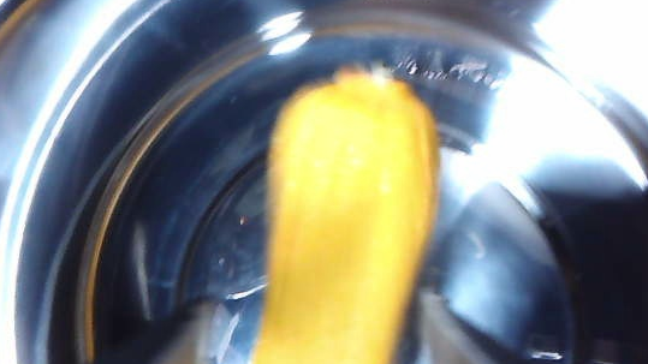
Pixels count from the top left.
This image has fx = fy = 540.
hand move to the yellow corn at (345,266)	Right: 0.4cm / up: 1.4cm / forward: 0.7cm
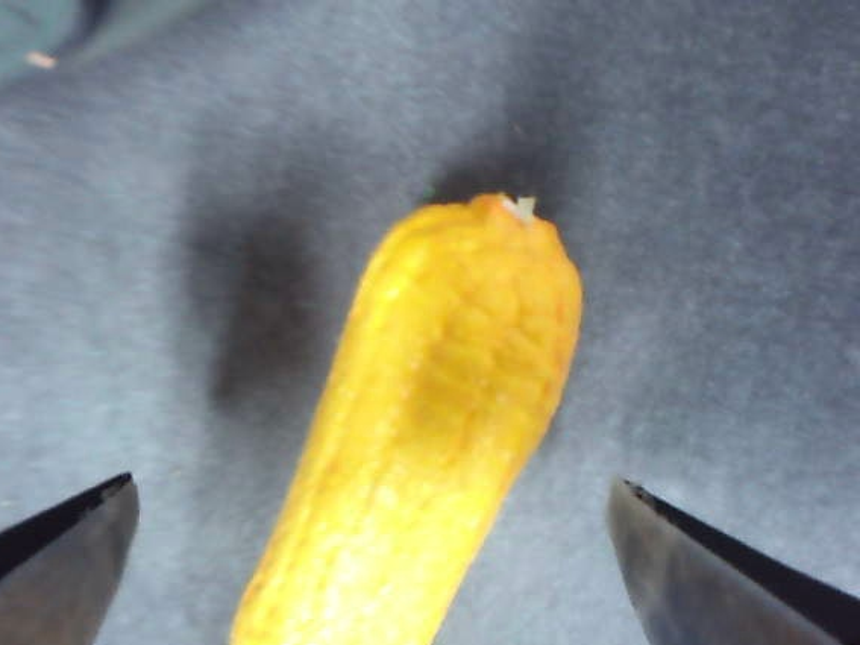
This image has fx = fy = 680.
hand move to the corn at (405,501)	Right: 0.2cm / up: 0.9cm / back: 0.6cm
